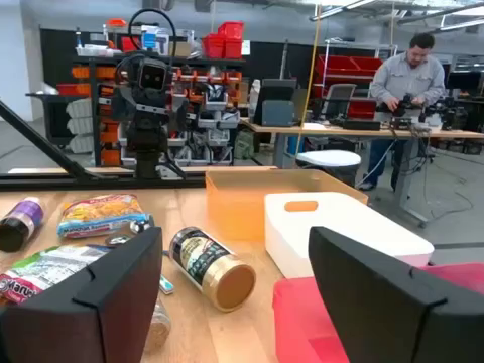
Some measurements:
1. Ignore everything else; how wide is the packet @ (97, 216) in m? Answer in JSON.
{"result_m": 0.063}
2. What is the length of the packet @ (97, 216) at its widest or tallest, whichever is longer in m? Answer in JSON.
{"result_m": 0.121}
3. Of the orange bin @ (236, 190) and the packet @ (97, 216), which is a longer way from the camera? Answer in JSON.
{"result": "orange bin"}
